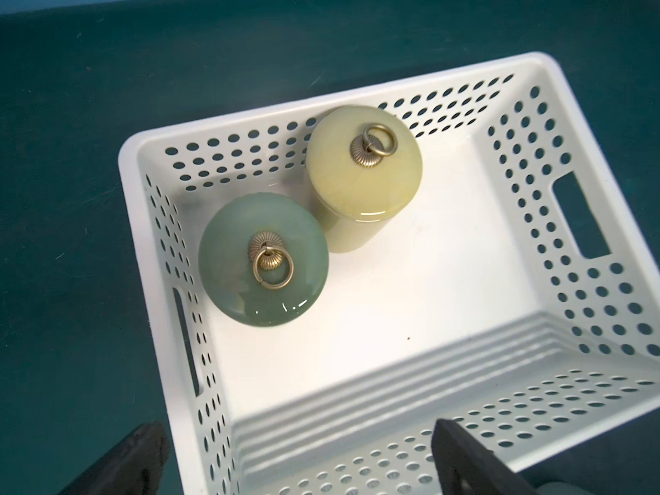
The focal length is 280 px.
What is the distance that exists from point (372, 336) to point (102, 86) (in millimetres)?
342

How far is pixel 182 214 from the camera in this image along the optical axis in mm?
233

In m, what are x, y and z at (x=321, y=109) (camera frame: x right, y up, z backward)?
(-0.008, 0.094, -0.210)

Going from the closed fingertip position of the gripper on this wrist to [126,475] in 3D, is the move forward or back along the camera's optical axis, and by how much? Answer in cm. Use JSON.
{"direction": "back", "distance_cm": 2.4}

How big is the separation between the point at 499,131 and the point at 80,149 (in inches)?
15.57

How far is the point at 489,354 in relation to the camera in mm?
265

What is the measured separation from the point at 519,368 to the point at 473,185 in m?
0.169

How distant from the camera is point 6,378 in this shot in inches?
7.28

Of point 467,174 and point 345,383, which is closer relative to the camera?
point 345,383

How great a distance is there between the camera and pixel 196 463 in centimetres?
13.4

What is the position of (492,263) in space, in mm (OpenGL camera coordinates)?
(156, -16, -288)

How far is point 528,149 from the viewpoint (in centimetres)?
27.2

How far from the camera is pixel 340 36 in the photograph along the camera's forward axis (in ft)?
1.066

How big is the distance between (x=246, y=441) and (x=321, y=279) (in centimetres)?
14.5

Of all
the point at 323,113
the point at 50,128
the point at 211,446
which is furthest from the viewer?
the point at 50,128

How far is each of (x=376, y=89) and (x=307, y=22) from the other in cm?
17.2

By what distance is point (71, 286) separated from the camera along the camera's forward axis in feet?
0.689

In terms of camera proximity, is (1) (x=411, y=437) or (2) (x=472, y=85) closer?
(1) (x=411, y=437)

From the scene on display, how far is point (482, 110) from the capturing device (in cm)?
29.1

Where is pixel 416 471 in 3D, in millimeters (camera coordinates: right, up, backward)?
(59, -145, -190)

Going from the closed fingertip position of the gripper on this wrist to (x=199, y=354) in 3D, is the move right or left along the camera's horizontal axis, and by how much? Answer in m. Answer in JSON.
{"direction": "left", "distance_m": 0.081}

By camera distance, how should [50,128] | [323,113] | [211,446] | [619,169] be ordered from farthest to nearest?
1. [619,169]
2. [50,128]
3. [323,113]
4. [211,446]

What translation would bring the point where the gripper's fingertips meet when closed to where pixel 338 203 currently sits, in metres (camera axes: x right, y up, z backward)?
(0.014, 0.081, -0.084)

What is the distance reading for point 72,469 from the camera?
180mm

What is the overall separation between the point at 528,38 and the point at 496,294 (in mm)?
295

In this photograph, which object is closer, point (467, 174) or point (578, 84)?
point (467, 174)

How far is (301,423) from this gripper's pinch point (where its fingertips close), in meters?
0.150
